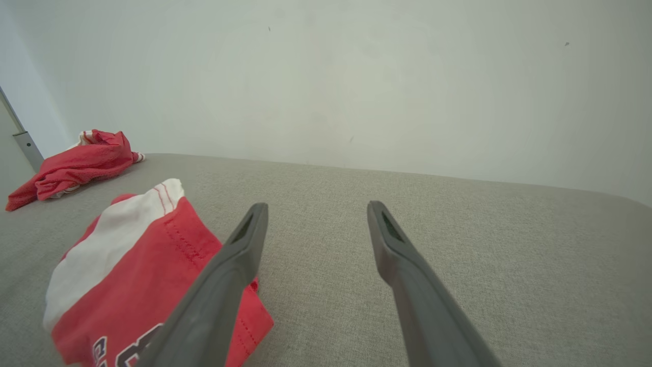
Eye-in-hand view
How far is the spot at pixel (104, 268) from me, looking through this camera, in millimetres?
Close to 153 mm.
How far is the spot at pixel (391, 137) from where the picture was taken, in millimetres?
That's 575 mm.
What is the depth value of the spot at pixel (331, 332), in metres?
Approximately 0.191 m.
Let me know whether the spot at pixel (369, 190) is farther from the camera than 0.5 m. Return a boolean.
False
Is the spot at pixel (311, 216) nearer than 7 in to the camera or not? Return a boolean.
False
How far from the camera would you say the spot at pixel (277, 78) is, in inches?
I'd estimate 23.3 in.
